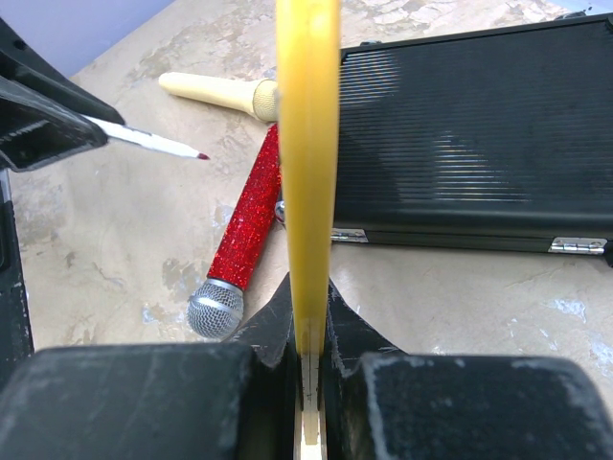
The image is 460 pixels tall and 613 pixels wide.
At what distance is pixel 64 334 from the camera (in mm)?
420

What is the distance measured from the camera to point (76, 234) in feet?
1.603

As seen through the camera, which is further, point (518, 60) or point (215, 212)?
point (215, 212)

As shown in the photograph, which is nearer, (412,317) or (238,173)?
(412,317)

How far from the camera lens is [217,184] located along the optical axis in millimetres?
448

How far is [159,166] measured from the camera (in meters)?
0.496

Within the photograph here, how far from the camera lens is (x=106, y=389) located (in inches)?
1.24

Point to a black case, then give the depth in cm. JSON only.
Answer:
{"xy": [469, 134], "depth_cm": 29.9}

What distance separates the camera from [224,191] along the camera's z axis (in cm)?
44.0

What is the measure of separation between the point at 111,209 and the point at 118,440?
0.525 m

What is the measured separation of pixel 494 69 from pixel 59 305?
52.4cm

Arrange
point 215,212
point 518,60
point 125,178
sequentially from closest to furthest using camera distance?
1. point 518,60
2. point 215,212
3. point 125,178

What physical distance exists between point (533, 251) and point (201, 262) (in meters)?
0.314

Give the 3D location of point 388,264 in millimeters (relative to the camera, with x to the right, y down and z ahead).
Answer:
(66, 25, 336)

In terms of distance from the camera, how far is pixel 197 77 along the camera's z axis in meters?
0.504

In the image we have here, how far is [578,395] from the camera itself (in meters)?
0.031

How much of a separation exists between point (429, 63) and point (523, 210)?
170 mm

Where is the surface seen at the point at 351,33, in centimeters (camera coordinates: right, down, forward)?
(4.9, -26.9, 49.6)
